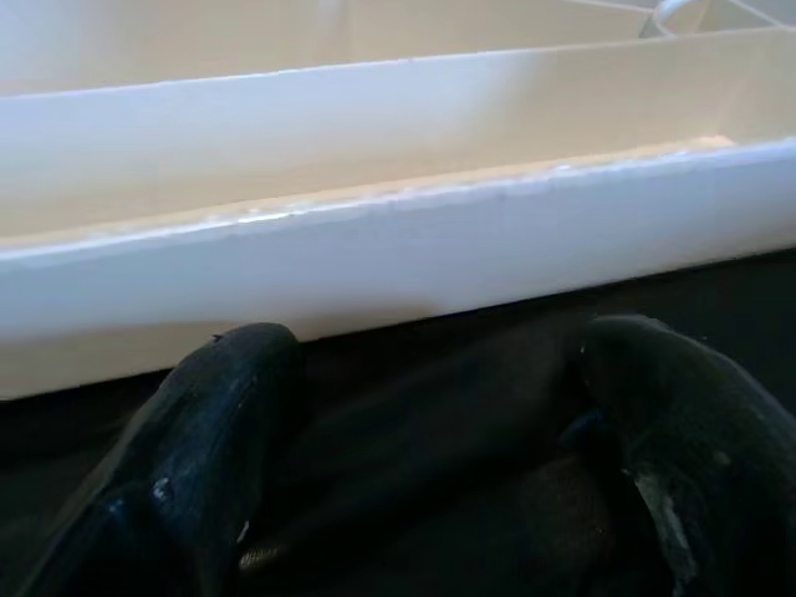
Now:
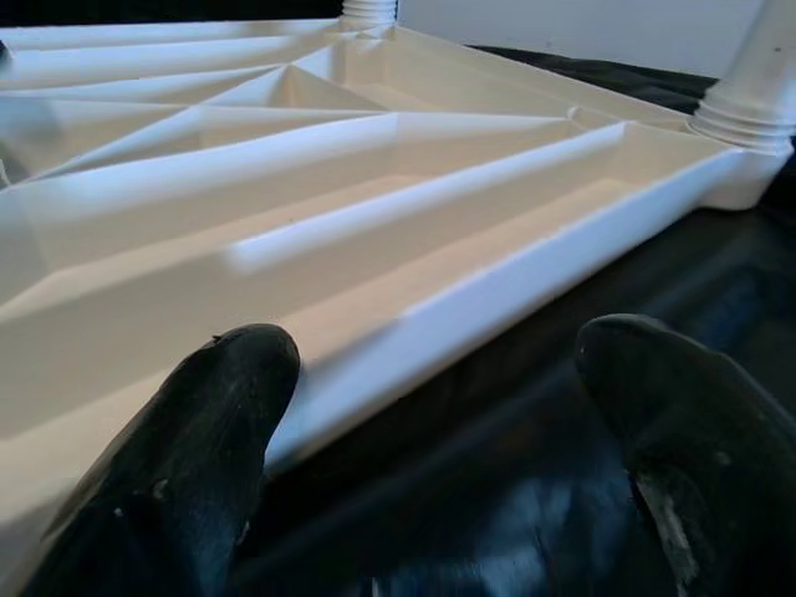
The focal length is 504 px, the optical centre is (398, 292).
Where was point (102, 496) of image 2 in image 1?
on the gripper
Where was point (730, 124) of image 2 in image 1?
out of view
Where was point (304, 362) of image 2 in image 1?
moved
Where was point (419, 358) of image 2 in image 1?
moved
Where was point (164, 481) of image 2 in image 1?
on the gripper
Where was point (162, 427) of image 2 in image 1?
on the gripper
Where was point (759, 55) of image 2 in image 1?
out of view
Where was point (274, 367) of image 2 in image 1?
on the gripper
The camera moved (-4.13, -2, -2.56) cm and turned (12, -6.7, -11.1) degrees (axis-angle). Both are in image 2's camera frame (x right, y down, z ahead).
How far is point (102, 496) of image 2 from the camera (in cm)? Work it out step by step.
Same point in image 1: it moves with the camera, so can't triangulate
Estimated depth ≈ 5.6 cm
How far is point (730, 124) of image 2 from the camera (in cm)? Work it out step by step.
Same point in image 1: out of view, so can't triangulate
Estimated depth ≈ 23.9 cm
